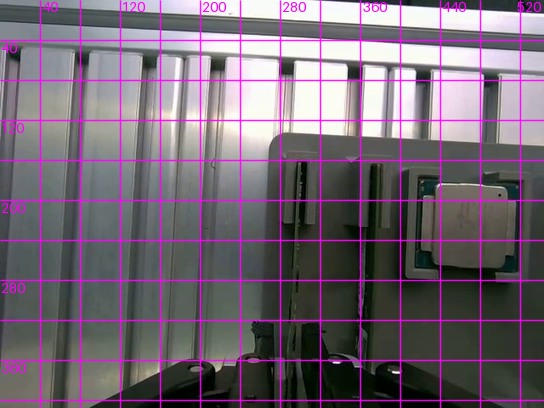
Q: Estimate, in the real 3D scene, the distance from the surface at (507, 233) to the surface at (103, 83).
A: About 0.235 m, straight-line.
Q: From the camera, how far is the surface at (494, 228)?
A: I'd say 0.170 m.
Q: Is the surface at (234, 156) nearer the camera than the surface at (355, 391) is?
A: no
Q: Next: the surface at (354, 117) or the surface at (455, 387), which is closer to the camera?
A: Should be the surface at (455, 387).
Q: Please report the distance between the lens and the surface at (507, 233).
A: Somewhere near 0.172 m.
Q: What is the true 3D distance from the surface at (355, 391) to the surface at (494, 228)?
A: Straight line: 0.131 m.
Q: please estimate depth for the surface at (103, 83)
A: Around 0.189 m.
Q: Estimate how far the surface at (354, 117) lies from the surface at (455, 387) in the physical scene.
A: ~0.145 m
